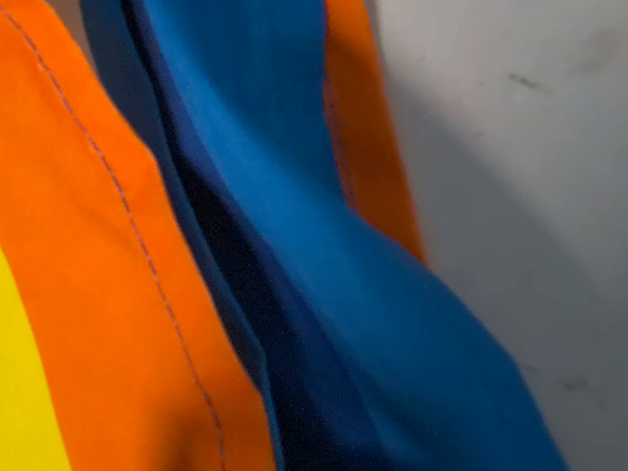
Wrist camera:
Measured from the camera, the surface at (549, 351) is 3.7 inches away.
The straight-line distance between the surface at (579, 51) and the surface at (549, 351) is 1.7 inches.
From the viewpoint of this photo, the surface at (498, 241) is 3.8 inches away.
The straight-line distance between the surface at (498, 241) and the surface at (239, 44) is 2.0 inches.
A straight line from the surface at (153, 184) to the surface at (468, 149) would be 2.1 inches long.
